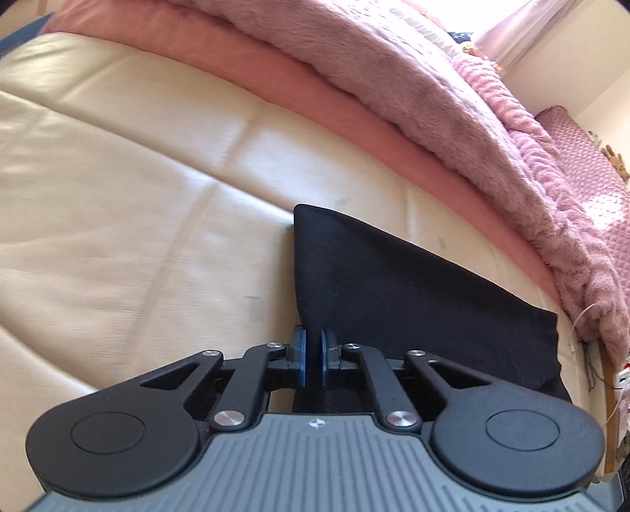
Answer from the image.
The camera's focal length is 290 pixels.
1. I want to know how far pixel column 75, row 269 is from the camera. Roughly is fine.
about 0.13 metres
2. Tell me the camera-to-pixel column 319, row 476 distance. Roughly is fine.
about 0.04 metres
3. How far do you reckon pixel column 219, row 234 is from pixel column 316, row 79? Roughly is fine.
about 0.28 metres
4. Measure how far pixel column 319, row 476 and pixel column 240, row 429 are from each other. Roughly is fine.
about 0.02 metres
